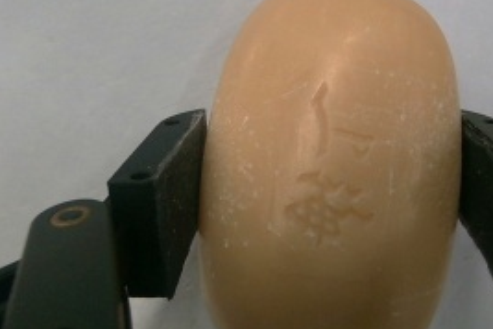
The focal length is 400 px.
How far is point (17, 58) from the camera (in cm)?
11.5
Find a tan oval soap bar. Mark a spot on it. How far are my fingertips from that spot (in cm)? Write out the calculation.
Where the fingertips would meet: pixel (318, 130), depth ≈ 10.8 cm
Tan oval soap bar: pixel (331, 161), depth ≈ 7.7 cm
Ahead = object depth - fingertip depth = 7.7 - 10.8 = -3.1 cm
Right of the fingertips ≈ 0.1 cm
Down from the fingertips ≈ 0.7 cm
Distance = sqrt(ahead^2 + right^2 + down^2) = sqrt((-3.1)^2 + 0.1^2 + 0.7^2) = 3.2 cm
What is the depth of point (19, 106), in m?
0.114
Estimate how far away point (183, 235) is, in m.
0.085
